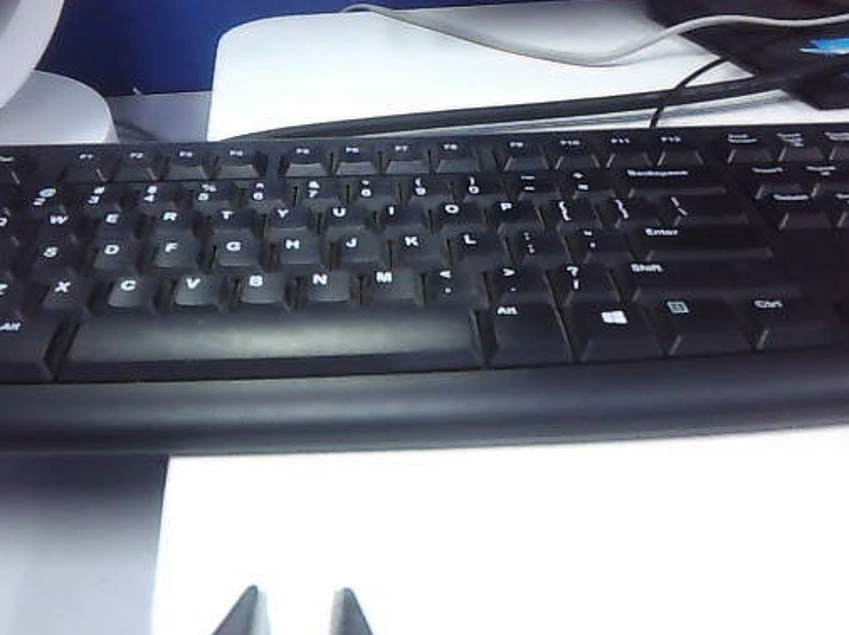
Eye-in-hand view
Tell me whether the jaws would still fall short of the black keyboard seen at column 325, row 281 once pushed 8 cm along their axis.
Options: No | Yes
Yes
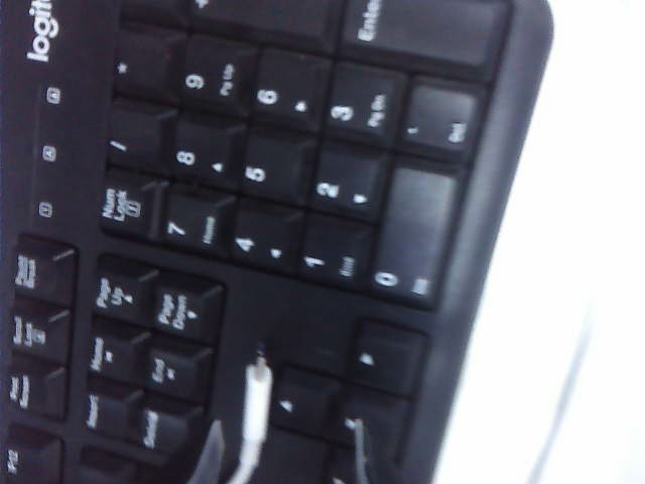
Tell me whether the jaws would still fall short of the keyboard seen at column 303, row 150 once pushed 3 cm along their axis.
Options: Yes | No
Yes
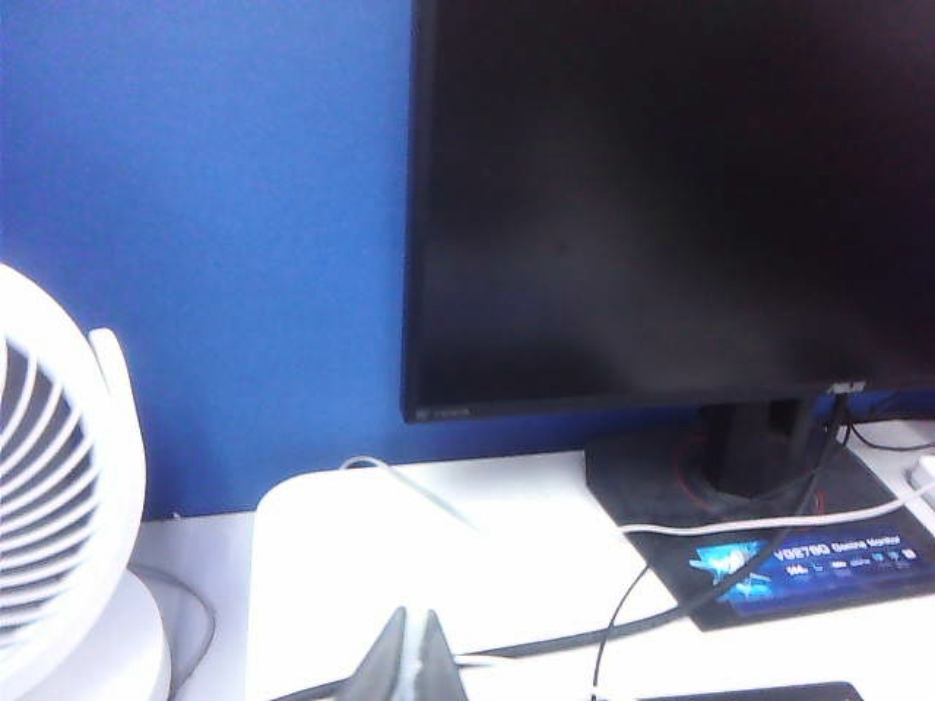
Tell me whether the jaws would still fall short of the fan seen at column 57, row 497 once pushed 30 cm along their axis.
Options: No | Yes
No
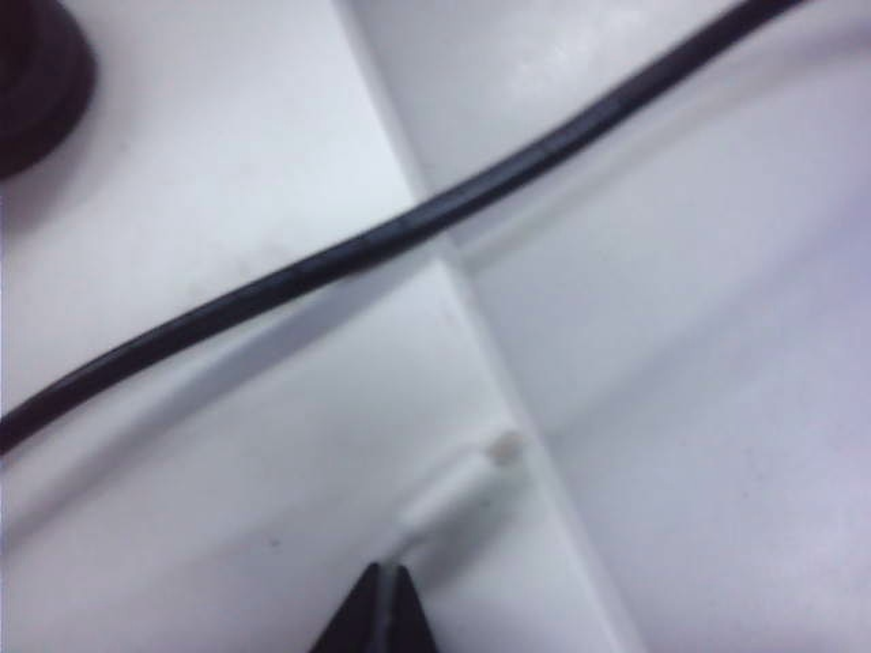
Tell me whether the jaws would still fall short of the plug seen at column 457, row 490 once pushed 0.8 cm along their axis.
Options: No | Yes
Yes
